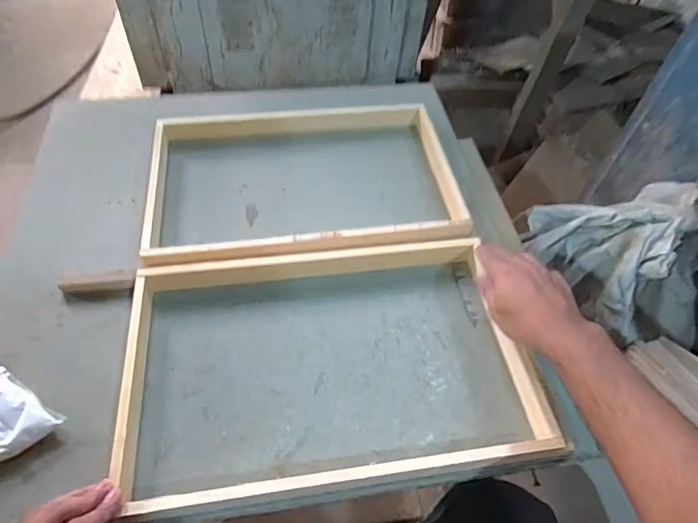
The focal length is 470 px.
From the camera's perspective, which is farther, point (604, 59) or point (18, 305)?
point (604, 59)

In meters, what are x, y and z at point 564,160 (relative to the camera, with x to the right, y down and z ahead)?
(0.528, -0.247, 1.158)

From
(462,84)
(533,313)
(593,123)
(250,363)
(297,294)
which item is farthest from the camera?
(462,84)

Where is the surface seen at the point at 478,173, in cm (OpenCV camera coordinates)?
(18.8, -12.8, 68.7)

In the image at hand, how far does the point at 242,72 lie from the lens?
1317 mm

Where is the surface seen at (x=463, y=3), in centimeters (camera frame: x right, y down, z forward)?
(38.1, -85.8, 157.4)

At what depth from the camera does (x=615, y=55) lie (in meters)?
1.316

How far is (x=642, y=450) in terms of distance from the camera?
0.319 meters

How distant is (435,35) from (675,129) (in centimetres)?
113.7

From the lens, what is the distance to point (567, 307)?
1.370 feet

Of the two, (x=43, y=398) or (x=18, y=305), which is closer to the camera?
(x=43, y=398)

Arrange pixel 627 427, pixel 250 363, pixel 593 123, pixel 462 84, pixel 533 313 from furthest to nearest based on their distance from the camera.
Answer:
pixel 462 84
pixel 593 123
pixel 250 363
pixel 533 313
pixel 627 427

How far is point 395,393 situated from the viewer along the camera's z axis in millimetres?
473

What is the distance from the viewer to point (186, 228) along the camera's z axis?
0.580 metres

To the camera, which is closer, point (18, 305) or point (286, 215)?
point (18, 305)

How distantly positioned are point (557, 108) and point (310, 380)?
104.9 cm

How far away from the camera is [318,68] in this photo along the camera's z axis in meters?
1.350

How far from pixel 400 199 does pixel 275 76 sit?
870mm

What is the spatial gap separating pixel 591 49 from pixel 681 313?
1029 mm

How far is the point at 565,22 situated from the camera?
1027 millimetres

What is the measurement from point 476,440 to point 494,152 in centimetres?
104.9

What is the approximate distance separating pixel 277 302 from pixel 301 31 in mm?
992

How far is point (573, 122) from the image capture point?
1.198 meters
